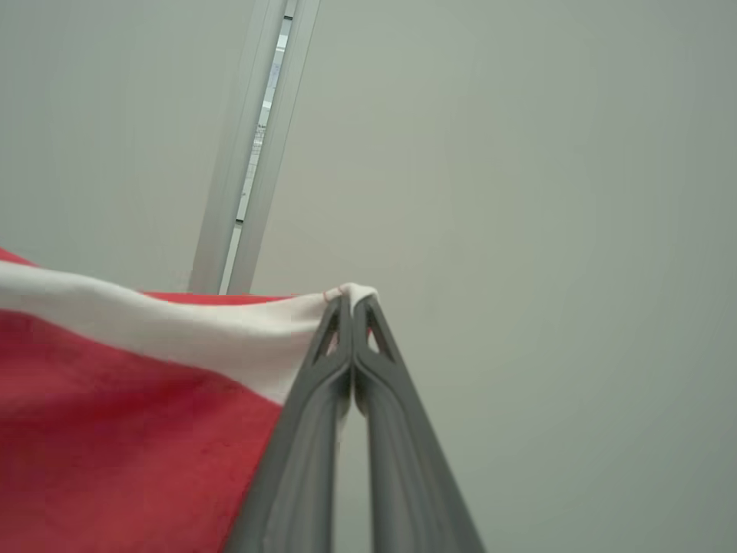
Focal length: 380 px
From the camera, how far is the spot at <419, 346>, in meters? ~0.513 meters.
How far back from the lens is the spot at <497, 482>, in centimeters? ~51.7 centimeters.
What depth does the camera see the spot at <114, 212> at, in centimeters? ~48.7 centimeters.
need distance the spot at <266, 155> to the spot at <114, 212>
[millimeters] ~223 millimeters.
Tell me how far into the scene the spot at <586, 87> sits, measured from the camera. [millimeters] ~516 millimeters.
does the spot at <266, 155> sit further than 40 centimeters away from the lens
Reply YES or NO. YES.
